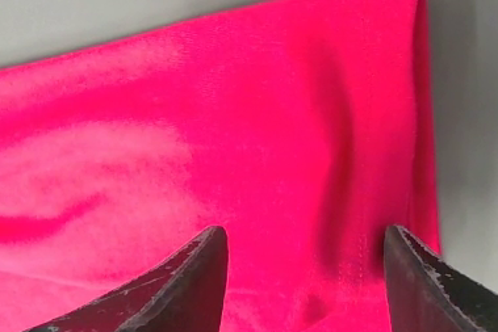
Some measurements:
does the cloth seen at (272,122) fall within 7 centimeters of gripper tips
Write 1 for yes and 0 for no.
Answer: 1
